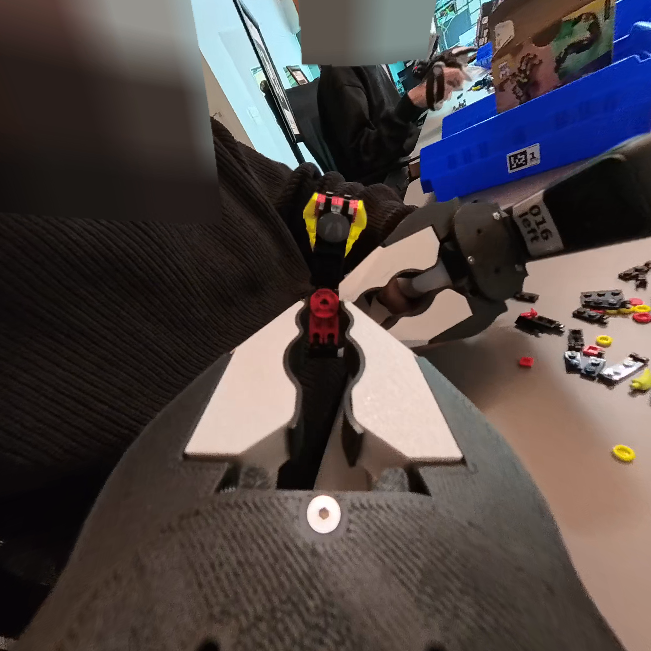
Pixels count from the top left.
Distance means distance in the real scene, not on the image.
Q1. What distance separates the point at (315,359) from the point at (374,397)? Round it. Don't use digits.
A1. Seventeen centimetres.

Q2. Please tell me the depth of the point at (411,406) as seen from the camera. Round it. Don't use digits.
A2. Eight centimetres.

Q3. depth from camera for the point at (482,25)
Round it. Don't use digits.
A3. One hundred ninety-one centimetres.

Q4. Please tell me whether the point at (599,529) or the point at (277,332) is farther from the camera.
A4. The point at (599,529).

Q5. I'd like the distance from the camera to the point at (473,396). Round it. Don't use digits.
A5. Twenty-one centimetres.

